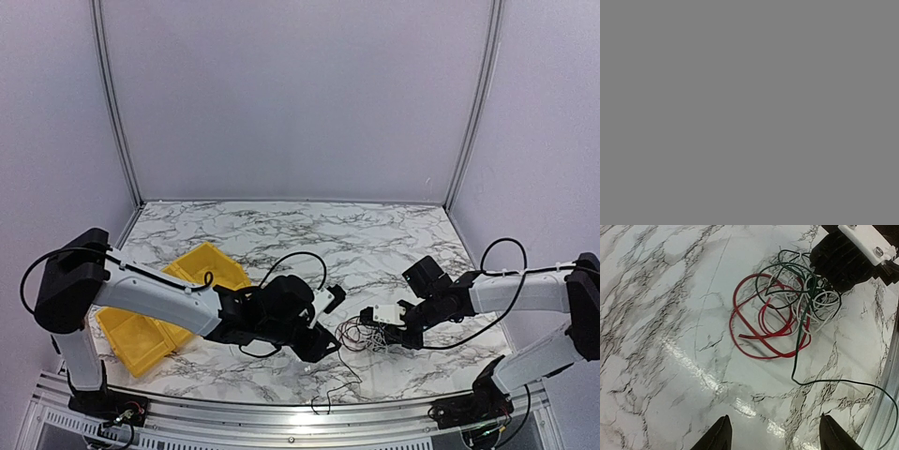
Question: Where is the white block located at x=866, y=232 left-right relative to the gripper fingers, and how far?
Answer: Probably 2.4 inches right.

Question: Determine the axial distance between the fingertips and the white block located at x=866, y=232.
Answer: The white block located at x=866, y=232: 2.1 inches.

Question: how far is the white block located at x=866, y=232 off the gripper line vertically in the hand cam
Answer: Move 4.2 inches up.

